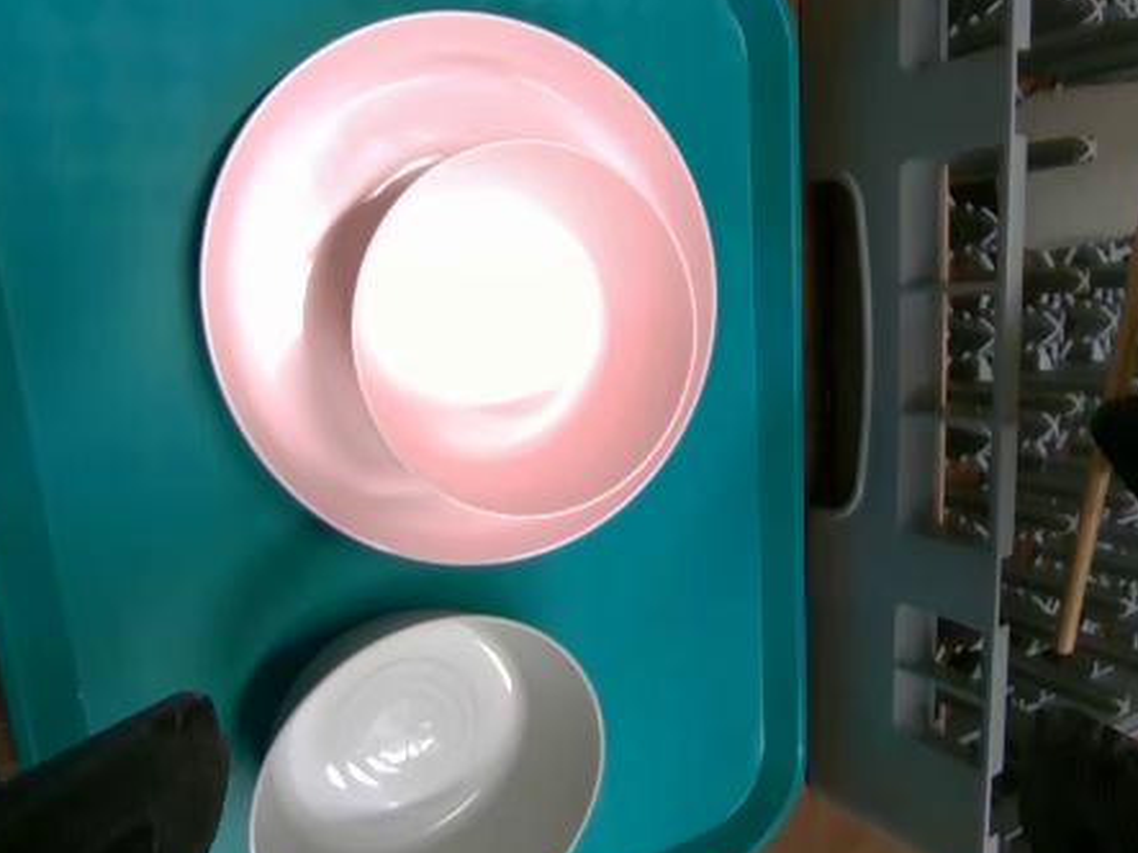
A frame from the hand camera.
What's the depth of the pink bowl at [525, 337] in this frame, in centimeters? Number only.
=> 31.1
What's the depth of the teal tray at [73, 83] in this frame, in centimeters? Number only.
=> 23.7
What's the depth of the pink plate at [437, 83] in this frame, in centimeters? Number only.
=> 28.0
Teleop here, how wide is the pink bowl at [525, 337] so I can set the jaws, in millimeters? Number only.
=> 116
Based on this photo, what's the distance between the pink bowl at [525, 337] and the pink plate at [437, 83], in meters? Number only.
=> 0.091
